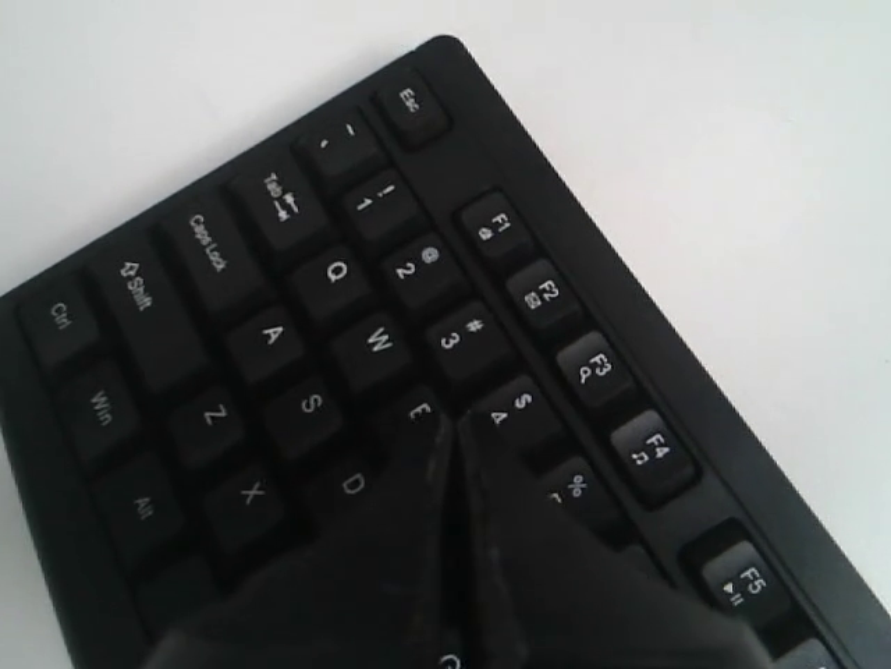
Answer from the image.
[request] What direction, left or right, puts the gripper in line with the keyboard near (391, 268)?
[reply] Left.
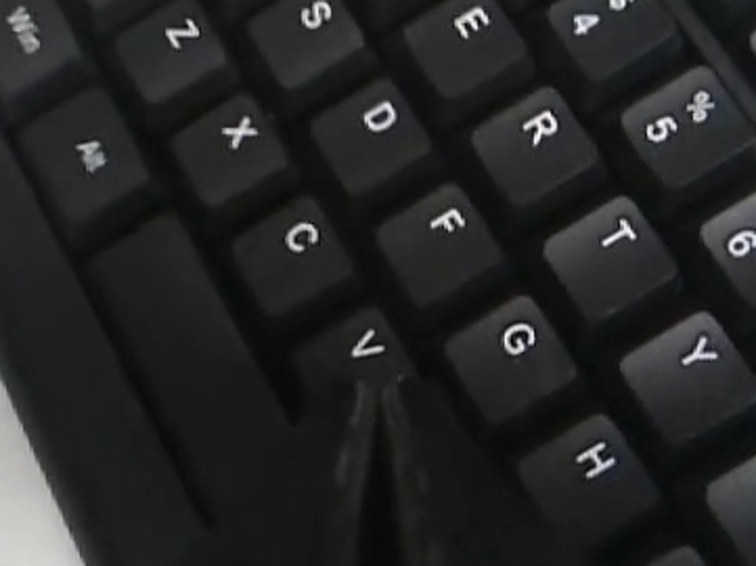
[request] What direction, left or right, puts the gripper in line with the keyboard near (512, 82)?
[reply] Right.
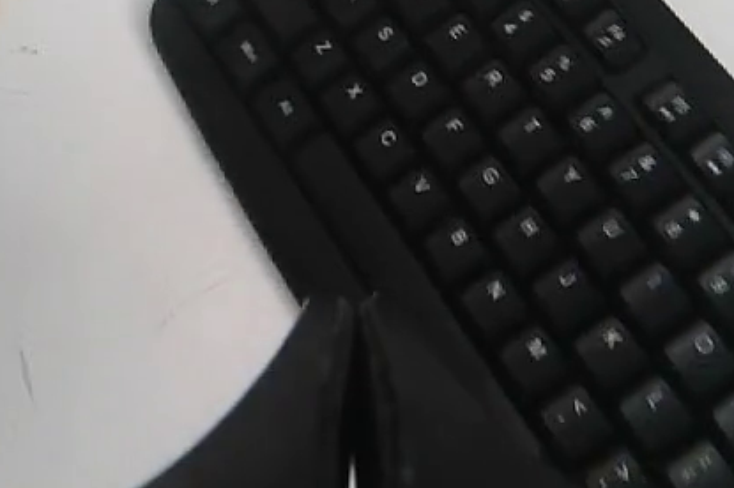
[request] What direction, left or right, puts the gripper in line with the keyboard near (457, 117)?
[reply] Right.
